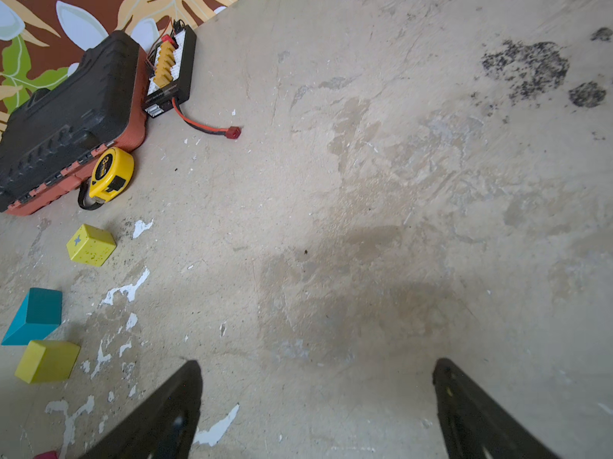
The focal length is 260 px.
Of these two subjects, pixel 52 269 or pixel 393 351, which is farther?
pixel 52 269

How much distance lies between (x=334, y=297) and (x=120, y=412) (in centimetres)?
21.0

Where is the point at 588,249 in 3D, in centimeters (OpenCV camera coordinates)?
(15.5, 1.0, 13.7)

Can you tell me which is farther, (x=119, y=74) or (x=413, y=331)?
(x=119, y=74)

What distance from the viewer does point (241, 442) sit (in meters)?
0.18

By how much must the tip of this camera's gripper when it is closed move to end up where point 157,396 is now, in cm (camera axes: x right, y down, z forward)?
(-4.6, -0.4, -1.7)

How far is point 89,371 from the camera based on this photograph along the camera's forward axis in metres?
0.26

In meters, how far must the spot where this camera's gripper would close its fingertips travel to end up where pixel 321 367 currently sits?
0.09

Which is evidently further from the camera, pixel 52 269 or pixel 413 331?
pixel 52 269

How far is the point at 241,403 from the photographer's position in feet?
0.61

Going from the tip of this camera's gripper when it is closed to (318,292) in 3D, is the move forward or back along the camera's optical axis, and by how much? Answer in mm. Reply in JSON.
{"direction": "forward", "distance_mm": 97}

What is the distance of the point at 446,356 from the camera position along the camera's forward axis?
0.483ft

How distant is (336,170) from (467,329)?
143 millimetres

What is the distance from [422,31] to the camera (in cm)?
23.4

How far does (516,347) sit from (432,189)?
10.1 centimetres

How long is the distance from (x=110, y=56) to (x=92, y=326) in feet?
1.09

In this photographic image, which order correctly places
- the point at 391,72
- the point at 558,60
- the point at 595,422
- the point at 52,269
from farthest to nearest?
the point at 52,269 → the point at 391,72 → the point at 558,60 → the point at 595,422

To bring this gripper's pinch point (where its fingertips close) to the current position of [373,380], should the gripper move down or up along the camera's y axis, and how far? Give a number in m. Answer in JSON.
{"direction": "down", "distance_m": 0.037}

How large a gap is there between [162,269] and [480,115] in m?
0.31

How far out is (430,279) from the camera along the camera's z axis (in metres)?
0.16

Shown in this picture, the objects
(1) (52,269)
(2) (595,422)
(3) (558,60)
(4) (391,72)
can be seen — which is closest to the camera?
(2) (595,422)

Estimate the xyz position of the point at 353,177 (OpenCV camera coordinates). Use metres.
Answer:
(0.039, -0.040, 0.212)

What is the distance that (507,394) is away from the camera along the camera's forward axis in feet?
0.43

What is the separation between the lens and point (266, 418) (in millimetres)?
177

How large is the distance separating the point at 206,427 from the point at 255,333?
7.0 centimetres

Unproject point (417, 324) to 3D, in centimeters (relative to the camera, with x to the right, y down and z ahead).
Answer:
(6.9, 5.6, 15.9)

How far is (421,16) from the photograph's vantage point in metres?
0.24
